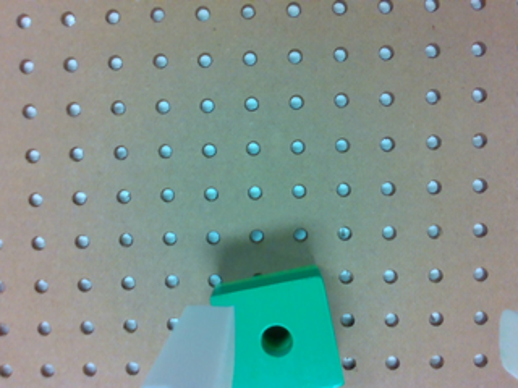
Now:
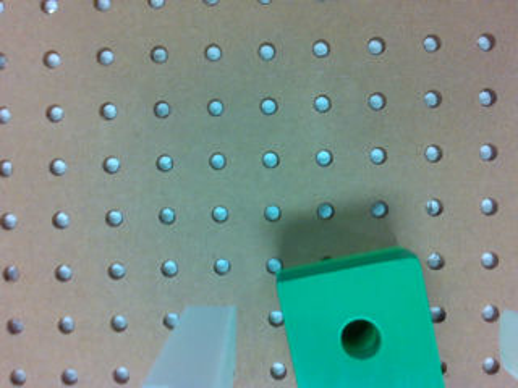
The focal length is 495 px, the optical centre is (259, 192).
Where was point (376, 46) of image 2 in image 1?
[296, 101]
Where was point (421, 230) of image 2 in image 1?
[334, 251]
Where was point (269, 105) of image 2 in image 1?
[210, 149]
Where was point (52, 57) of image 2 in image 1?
[30, 109]
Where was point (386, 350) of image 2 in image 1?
[296, 349]
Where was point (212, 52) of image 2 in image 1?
[162, 105]
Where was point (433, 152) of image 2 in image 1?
[343, 188]
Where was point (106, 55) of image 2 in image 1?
[74, 108]
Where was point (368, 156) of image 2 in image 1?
[291, 191]
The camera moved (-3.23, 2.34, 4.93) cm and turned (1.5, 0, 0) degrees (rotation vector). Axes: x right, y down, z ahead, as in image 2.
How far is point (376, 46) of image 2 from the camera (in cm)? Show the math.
Match in image 1: (296, 101)
Lens distortion: small
With the camera's turn undone = (296, 101) rotated by (-1.5, 0, 0) degrees = (296, 114)
Shift in x = 296 - 376 = -80 px
Pixels from centre = 296 - 259 = 37 px
Depth = (focal length * move right - pixels from centre * move ahead) / shift = (495 * (-3.23) - 37 * 4.93) / (-80) = (-1598.85 - 182.41) / (-80) = -1781.26 / (-80) = 22.3 cm
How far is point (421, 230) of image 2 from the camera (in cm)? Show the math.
Match in image 1: (334, 251)
Lens distortion: small
With the camera's turn undone = (334, 251) rotated by (-1.5, 0, 0) degrees = (334, 264)
Shift in x = 334 - 421 = -87 px
Pixels from centre = 334 - 259 = 75 px
Depth = (focal length * move right - pixels from centre * move ahead) / shift = (495 * (-3.23) - 75 * 4.93) / (-87) = (-1598.85 - 369.75) / (-87) = -1968.6 / (-87) = 22.6 cm
